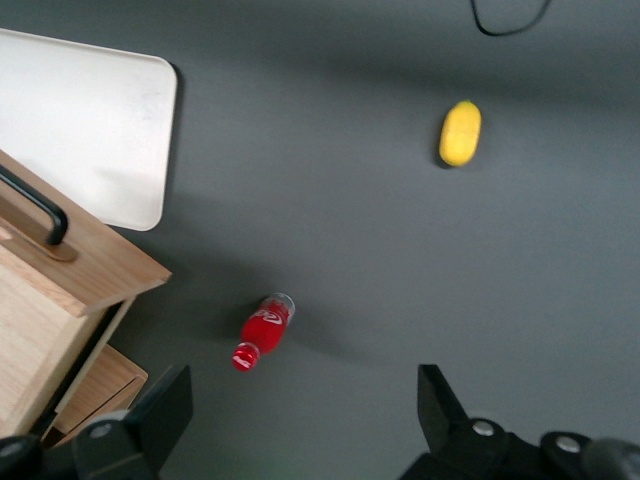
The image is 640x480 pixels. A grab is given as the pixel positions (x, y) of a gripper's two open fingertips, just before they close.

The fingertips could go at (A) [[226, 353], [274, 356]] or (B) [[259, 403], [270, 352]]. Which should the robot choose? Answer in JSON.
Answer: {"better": "A", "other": "slips"}

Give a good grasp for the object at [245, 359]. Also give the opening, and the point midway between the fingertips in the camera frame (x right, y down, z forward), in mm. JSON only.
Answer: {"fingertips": [[232, 329], [273, 364]], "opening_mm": 68, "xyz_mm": [-90, 134, 484]}

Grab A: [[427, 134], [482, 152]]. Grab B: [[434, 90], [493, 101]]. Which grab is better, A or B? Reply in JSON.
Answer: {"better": "A", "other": "slips"}

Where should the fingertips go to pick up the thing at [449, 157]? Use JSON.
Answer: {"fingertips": [[434, 130], [480, 138]]}

